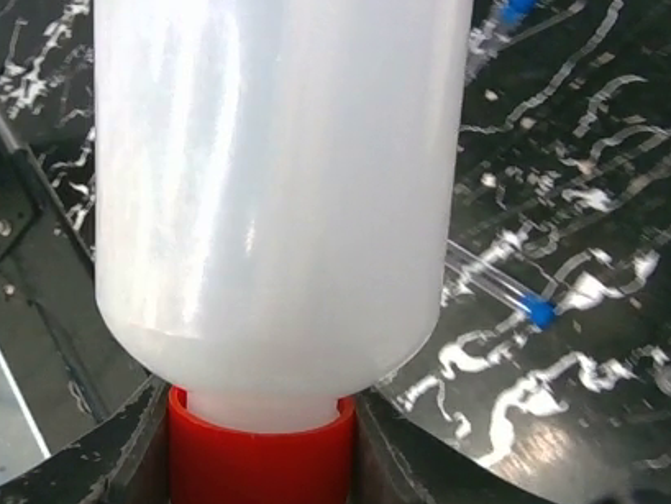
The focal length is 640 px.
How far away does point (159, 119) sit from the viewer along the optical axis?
8.2 centimetres

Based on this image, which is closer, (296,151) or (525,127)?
(296,151)

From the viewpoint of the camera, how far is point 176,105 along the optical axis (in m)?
0.080

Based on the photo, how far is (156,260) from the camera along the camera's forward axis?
3.33 inches

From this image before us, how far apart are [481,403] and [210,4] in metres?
0.320

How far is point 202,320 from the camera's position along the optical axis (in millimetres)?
84

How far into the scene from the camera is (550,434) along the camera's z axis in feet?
1.129

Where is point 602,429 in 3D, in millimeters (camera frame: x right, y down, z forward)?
(135, 90, 334)

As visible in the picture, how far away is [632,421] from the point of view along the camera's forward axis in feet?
1.082

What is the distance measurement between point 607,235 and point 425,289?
0.280 metres

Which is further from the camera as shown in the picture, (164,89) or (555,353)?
(555,353)

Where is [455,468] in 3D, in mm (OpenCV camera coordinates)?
(16, 29, 87)

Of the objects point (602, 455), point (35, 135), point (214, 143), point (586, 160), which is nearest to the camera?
point (214, 143)

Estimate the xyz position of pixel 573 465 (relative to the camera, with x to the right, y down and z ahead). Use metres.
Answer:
(0.122, 0.110, 0.338)

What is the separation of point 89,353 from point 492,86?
34.6 centimetres

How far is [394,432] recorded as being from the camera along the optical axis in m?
0.100

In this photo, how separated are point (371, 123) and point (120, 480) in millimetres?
56

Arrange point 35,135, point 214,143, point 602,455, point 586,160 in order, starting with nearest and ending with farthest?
point 214,143, point 602,455, point 586,160, point 35,135

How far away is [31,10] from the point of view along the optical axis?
563mm

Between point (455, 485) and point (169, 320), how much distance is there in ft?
0.140

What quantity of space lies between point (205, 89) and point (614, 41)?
0.333 metres

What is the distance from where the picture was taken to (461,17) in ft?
0.301
